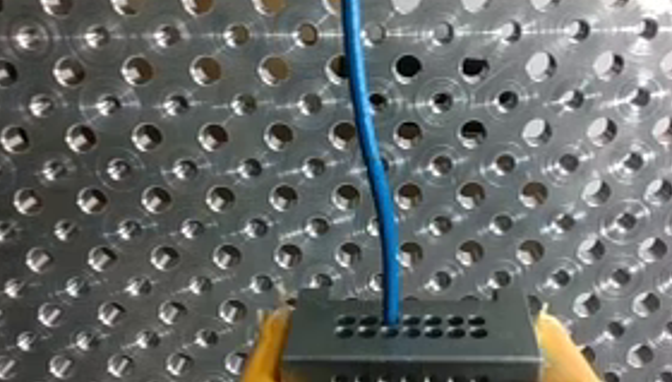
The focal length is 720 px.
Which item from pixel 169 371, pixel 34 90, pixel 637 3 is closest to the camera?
pixel 637 3

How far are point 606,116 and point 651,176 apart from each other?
0.083ft

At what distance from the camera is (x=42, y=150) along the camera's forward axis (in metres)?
0.233

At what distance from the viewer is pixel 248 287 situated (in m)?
0.244

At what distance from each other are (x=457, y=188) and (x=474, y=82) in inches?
1.32

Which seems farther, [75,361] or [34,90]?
[75,361]

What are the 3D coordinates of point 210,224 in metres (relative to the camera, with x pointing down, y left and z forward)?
(0.011, 0.040, 0.237)

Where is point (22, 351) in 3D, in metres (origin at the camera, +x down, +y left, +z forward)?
(0.055, 0.107, 0.256)

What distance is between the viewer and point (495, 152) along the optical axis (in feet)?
0.733

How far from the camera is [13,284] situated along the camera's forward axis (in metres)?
0.250

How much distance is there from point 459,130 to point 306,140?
4.8 cm

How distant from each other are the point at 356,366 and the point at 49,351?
0.176m

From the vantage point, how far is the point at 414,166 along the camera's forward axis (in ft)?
0.745

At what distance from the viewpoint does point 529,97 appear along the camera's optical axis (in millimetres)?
218

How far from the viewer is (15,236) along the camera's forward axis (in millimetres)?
243

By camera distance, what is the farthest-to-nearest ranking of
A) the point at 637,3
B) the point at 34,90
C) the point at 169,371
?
the point at 169,371 → the point at 34,90 → the point at 637,3

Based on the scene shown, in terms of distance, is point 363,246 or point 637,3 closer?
point 637,3

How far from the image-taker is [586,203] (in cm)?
22.7

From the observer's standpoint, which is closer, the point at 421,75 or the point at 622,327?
the point at 421,75

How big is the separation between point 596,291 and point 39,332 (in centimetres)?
18.9

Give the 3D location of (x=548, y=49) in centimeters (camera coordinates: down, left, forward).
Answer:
(-4.2, -6.3, 21.3)

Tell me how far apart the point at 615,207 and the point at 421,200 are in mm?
63

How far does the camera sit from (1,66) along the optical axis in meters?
0.228
